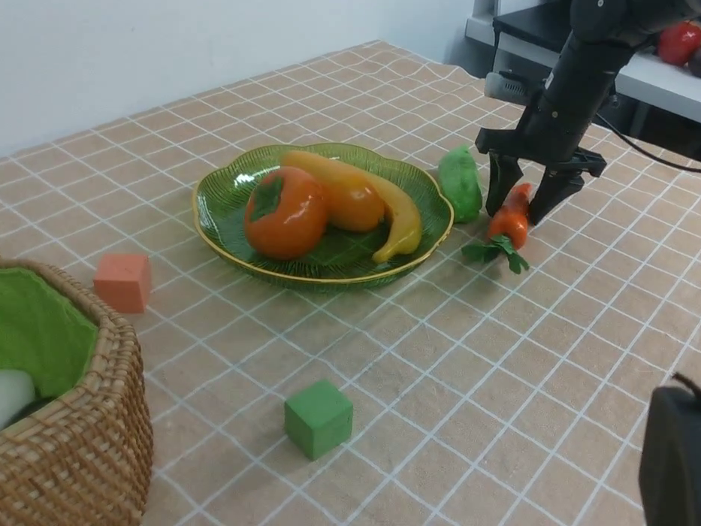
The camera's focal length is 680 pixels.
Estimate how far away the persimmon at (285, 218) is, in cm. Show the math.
True span: about 9.1 cm
Edges: (273, 258), (300, 169)
Span in the image = sqrt((300 - 273)^2 + (258 - 169)^2) = 93 px
Distance from the camera = focal length * true span / span in the image = 680 * 9.1 / 93 = 66.5 cm
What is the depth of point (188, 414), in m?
0.514
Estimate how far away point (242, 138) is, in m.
0.882
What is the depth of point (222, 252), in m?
0.612
